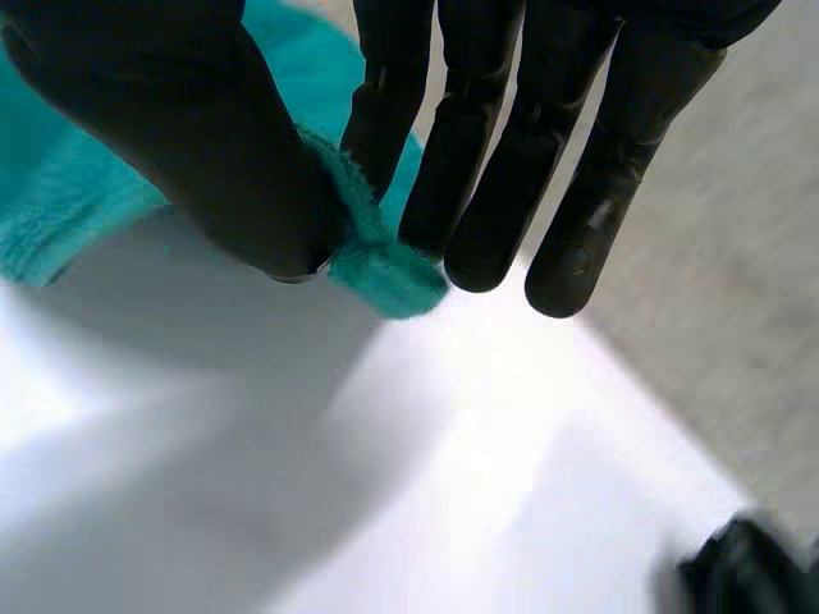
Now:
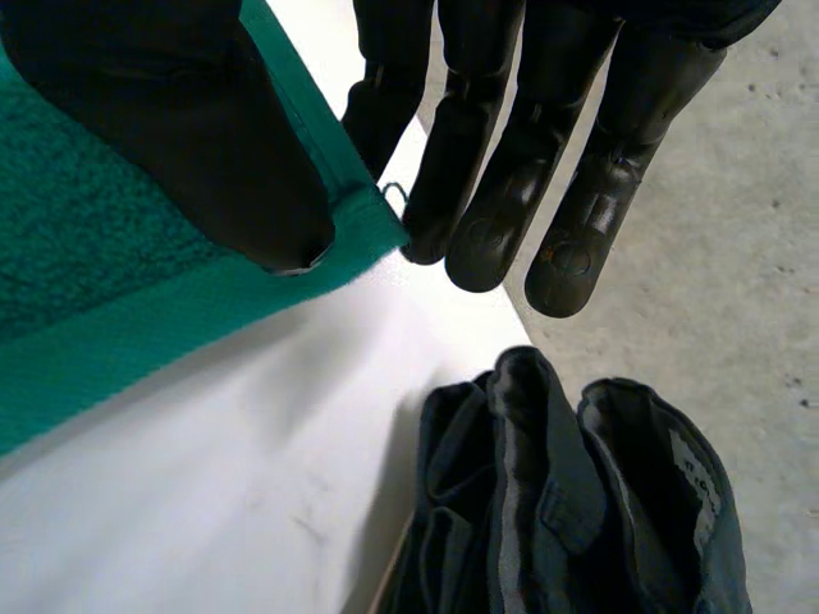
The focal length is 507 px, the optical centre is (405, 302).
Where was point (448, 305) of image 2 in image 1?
[637, 476]
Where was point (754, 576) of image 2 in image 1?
out of view
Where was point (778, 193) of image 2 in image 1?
out of view
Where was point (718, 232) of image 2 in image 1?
out of view
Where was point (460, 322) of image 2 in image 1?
[652, 490]
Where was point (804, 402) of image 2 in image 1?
out of view
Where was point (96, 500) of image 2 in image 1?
out of view
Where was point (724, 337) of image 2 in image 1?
out of view
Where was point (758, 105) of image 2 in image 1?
out of view
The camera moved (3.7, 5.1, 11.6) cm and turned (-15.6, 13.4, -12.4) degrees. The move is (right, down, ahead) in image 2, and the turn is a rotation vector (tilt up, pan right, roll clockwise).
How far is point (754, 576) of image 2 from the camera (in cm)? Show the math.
Match in image 1: out of view, so can't triangulate
Depth ≈ 53.4 cm
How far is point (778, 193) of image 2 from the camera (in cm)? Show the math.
Match in image 1: out of view, so can't triangulate
Depth ≈ 42.4 cm
